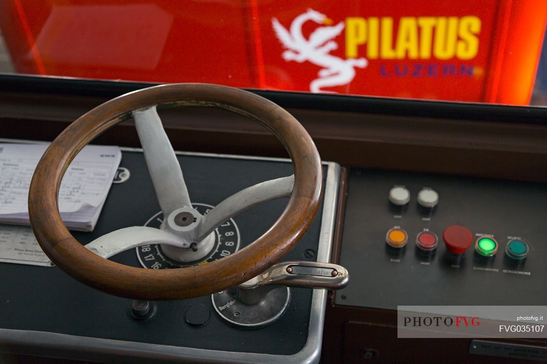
Q1. I'd like to know the distance between the curved metal handle @ (293, 279) and the metal circular base plate @ (253, 310).
A1. 106 millimeters.

Q2. I'd like to know the distance between the nameplate on lever @ (310, 271) and the wooden steering wheel @ (184, 276).
A2. 202 millimeters.

Q3. I'd like the distance from the camera to the numbered dial.
A3. 1182 millimeters.

Q4. Please estimate the real-world length of the numbered dial, taking its longest visible dimension.
A4. 147 millimeters.

Q5. How long is the metal circular base plate from one end to the other?
A5. 98 millimeters.

Q6. Does the metal circular base plate or the wooden steering wheel sit farther from the camera?
A6. The metal circular base plate.

Q7. Whats the length of the curved metal handle @ (293, 279)
A7. 138 millimeters.

Q8. Would a 800 millimeters slot accommodate the wooden steering wheel widthwise? Write 1 for yes and 0 for no.
A8. 1

